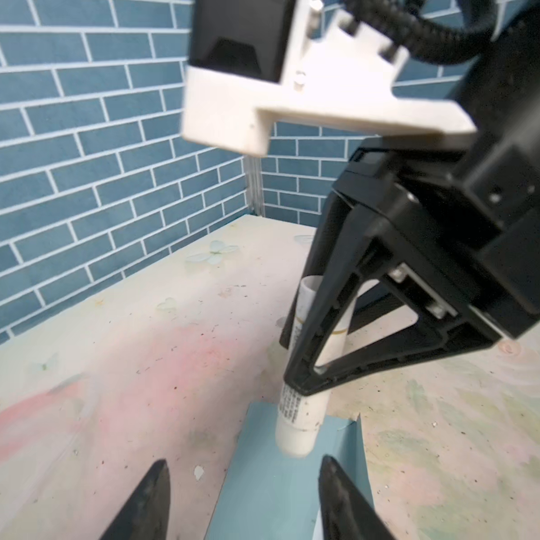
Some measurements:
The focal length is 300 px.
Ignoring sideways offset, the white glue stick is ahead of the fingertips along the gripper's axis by 4.6 centimetres.
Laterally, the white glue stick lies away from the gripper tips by 3.0 centimetres to the right.
